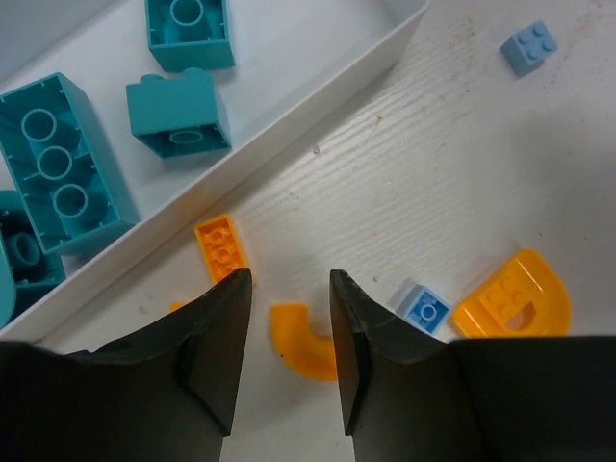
Which half of a mirrored copy of this photo contains the small light blue brick at (423,308), left or right?
Left
Scanning the image like a line of English text, which would you come to first, the small light blue brick at (423,308) or the orange flat brick at (222,245)?
The orange flat brick
